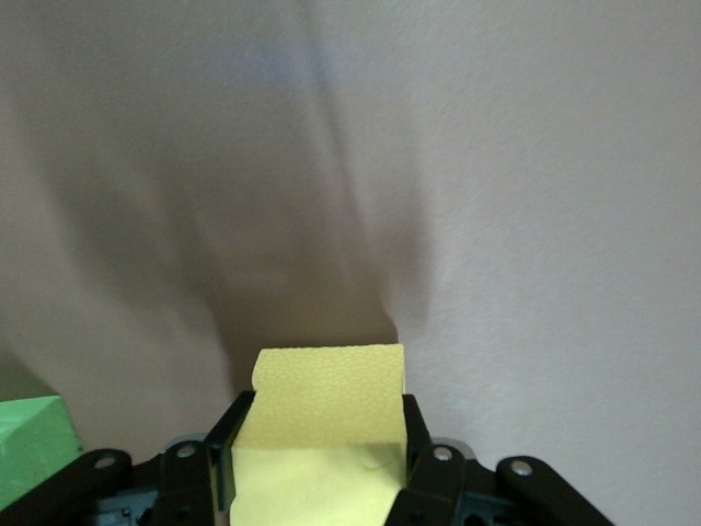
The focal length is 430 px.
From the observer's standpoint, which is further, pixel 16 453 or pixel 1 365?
pixel 1 365

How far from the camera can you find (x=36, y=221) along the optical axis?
167 mm

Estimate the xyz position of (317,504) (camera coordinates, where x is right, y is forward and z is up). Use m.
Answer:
(-0.011, 0.122, -0.069)

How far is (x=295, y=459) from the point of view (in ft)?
0.387

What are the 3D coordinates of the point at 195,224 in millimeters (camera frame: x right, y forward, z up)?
(-62, 166, 17)

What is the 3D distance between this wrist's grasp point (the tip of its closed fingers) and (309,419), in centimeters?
3.9

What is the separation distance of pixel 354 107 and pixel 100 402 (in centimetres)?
17.1

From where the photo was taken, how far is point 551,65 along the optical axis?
146mm

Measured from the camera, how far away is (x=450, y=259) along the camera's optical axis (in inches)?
6.63

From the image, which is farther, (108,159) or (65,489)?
(108,159)

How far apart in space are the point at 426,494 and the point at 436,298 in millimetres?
92

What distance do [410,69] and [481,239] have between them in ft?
0.223

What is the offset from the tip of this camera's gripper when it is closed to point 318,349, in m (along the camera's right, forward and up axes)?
(-0.004, 0.008, 0.029)

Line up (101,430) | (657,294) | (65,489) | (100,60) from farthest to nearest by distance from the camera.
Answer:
1. (101,430)
2. (657,294)
3. (100,60)
4. (65,489)

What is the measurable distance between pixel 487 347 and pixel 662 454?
0.101 metres

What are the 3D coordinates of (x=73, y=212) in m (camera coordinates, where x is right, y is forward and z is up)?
(-0.110, 0.166, 0.022)

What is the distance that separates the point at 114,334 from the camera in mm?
182

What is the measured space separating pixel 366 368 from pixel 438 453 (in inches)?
1.79

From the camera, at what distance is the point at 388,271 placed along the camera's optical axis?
0.559 ft

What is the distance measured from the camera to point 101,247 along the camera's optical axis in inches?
6.69

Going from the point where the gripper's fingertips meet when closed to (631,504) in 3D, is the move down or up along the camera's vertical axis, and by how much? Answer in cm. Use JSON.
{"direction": "down", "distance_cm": 5.2}

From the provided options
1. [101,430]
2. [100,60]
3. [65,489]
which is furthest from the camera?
[101,430]

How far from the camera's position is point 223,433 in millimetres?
128

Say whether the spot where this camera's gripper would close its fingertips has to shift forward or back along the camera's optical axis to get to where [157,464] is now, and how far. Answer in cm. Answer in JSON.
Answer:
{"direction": "back", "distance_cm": 4.7}

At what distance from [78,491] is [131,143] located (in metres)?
0.117

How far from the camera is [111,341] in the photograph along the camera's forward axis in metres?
0.183

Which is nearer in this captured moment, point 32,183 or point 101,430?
point 32,183
